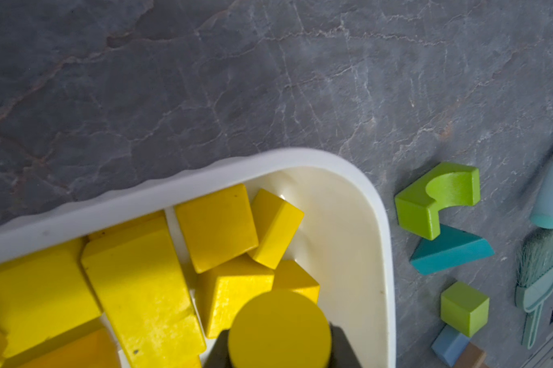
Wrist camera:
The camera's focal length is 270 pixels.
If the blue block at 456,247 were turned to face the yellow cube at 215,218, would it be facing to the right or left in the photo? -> left
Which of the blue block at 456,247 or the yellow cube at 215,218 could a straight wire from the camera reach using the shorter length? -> the yellow cube
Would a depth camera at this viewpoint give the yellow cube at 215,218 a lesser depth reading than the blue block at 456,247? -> yes
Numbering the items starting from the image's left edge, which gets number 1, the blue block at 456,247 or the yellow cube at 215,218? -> the yellow cube
